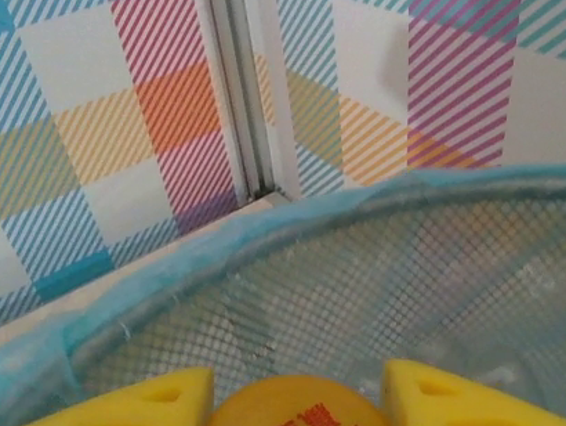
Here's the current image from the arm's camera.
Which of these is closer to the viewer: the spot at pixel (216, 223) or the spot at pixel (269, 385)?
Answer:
the spot at pixel (269, 385)
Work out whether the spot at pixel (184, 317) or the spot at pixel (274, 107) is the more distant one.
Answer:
the spot at pixel (274, 107)
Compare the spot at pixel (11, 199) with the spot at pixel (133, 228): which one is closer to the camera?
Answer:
the spot at pixel (11, 199)
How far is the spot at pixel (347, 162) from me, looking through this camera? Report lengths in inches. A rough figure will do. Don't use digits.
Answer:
twenty-one inches
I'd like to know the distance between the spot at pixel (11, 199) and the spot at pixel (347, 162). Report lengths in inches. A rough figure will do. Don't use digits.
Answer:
thirteen inches
